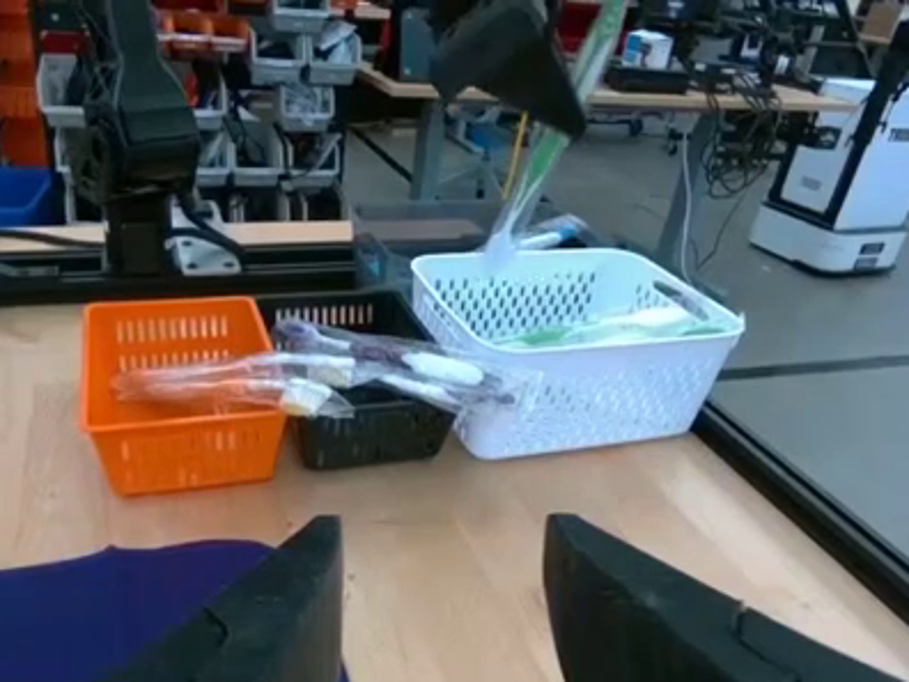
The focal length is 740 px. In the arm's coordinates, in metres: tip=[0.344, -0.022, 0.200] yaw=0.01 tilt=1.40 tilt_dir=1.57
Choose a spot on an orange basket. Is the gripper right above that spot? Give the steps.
Orange basket: at (187, 453)
Where the gripper would land: below the picture
Error right in the picture ≈ -0.101 m
Error up in the picture ≈ 0.255 m
Picture right, in the arm's axes = (cos(yaw), sin(yaw)) = (cos(0.01), sin(0.01)) = (1.000, 0.010)
Picture up, in the arm's axes = (-sin(yaw), cos(yaw)) = (-0.010, 1.000)
Move = error right * picture right + error up * picture up = -0.101 * (1.000, 0.010) + 0.255 * (-0.010, 1.000) = (-0.104, 0.254) m
New position = tip + move = (0.344, -0.022) + (-0.104, 0.254) = (0.240, 0.232) m
Length of the move = sqrt((-0.104)^2 + 0.254^2) = 0.274 m
Lined up (within 0.02 m)? 0.274 >= 0.02, so no
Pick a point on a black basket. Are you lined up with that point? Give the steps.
Black basket: at (370, 419)
Where the gripper would land: below the picture
Error right in the picture ≈ -0.002 m
Error up in the picture ≈ 0.284 m
Picture right, in the arm's axes = (cos(yaw), sin(yaw)) = (cos(0.01), sin(0.01)) = (1.000, 0.010)
Picture up, in the arm's axes = (-sin(yaw), cos(yaw)) = (-0.010, 1.000)
Move = error right * picture right + error up * picture up = -0.002 * (1.000, 0.010) + 0.284 * (-0.010, 1.000) = (-0.005, 0.284) m
New position = tip + move = (0.344, -0.022) + (-0.005, 0.284) = (0.339, 0.262) m
Length of the move = sqrt((-0.005)^2 + 0.284^2) = 0.284 m
Lined up (within 0.02 m)? 0.284 >= 0.02, so no
